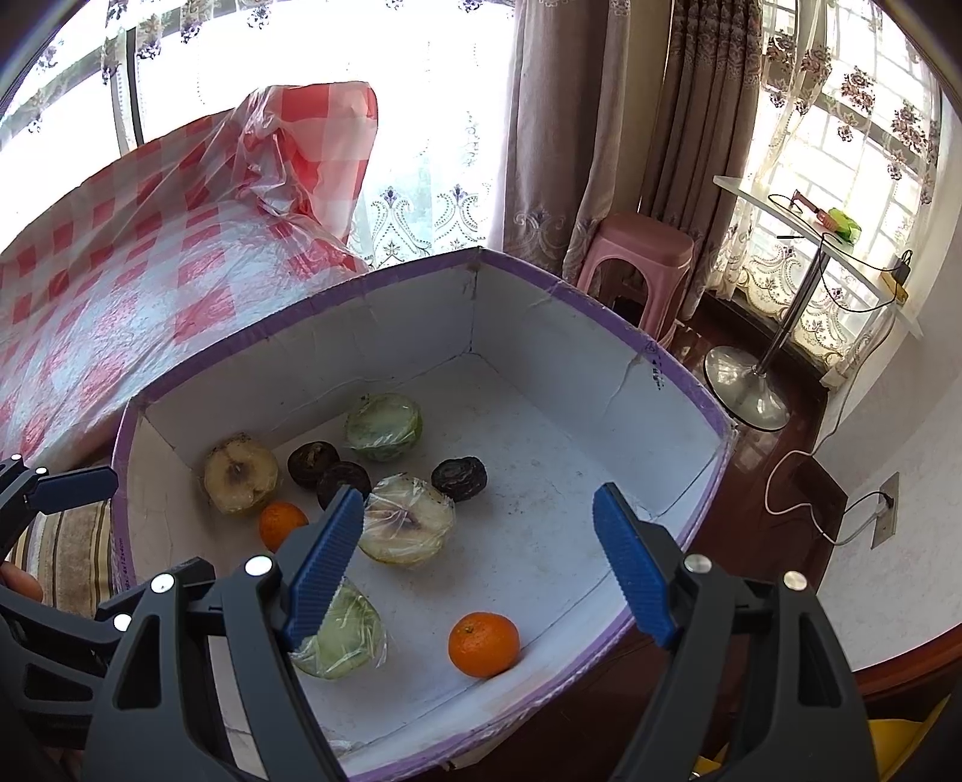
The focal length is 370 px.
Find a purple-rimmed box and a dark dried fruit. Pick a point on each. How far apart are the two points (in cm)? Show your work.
Purple-rimmed box: at (522, 373), depth ≈ 32.5 cm
Dark dried fruit: at (459, 479), depth ≈ 24.8 cm
Difference across the image ≈ 9.2 cm
Depth difference = 32.5 − 24.8 = 7.7 cm
Total distance = √(difference across the image² + depth difference²) = √(9.2² + 7.7²) = 12.0 cm
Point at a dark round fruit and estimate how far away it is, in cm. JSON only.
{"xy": [308, 462], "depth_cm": 24.9}
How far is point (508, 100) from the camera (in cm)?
75.6
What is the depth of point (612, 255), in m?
0.962
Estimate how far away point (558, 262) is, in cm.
109.6
